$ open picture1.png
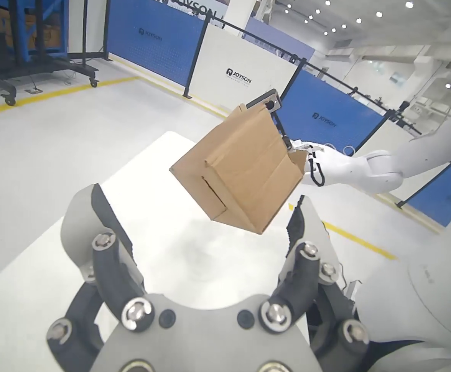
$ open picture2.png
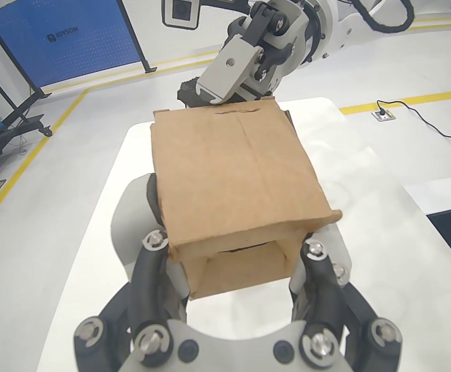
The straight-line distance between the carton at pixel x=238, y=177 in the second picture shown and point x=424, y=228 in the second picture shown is 38.9 cm.
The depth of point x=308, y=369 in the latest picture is 5.2 cm.
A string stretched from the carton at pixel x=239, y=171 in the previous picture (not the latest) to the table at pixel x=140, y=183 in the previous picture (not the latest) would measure 43.9 cm.
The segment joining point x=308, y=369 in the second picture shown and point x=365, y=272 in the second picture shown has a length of 30.8 cm.
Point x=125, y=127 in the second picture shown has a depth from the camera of 198.9 cm.
